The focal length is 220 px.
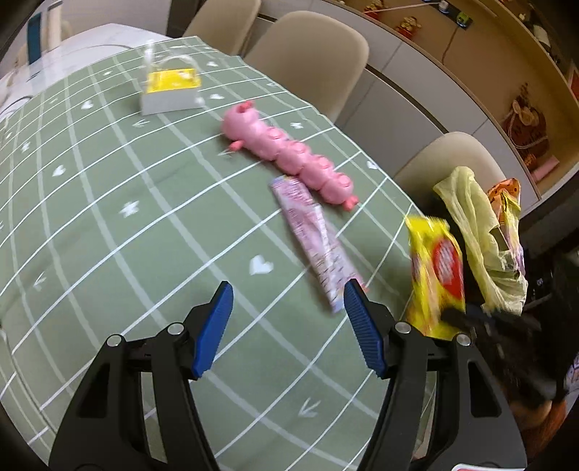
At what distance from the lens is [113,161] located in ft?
0.47

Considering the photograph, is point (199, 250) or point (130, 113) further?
point (130, 113)

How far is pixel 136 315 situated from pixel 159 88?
0.21 m

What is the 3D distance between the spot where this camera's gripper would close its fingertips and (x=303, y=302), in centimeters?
2.9

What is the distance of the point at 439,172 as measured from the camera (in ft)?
0.93

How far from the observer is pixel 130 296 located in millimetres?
112

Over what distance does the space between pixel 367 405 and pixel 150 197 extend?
0.23 metres

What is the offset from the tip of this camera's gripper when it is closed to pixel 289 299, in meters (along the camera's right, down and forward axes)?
(0.002, 0.013, 0.019)

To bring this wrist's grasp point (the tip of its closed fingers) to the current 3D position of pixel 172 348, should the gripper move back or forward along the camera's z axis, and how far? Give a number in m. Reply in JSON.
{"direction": "back", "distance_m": 0.069}

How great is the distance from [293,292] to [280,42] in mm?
851

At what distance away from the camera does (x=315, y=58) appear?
0.60 m

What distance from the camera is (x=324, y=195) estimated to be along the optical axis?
0.20 metres

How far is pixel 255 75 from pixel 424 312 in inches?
14.66

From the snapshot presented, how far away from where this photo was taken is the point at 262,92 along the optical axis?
0.26 metres

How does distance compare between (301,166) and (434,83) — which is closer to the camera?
(301,166)

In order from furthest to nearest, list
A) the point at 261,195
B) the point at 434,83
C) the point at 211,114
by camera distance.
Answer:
the point at 434,83
the point at 211,114
the point at 261,195

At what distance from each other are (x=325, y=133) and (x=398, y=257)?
172mm

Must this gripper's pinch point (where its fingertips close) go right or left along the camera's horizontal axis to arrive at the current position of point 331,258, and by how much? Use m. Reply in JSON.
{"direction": "right", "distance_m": 0.034}

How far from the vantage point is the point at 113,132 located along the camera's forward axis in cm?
15.5

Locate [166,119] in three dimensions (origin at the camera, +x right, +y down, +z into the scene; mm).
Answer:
(-125, -116, 185)

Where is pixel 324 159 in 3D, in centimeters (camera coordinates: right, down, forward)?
(3.3, -6.5, 19.1)

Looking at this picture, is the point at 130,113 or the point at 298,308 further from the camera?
the point at 130,113

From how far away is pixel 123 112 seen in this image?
170mm

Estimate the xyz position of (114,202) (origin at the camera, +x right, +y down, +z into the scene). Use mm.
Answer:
(-133, -22, 132)

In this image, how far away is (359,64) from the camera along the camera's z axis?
21.63 inches

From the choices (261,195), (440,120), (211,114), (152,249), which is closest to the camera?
(152,249)

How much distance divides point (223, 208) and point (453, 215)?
25.7 centimetres
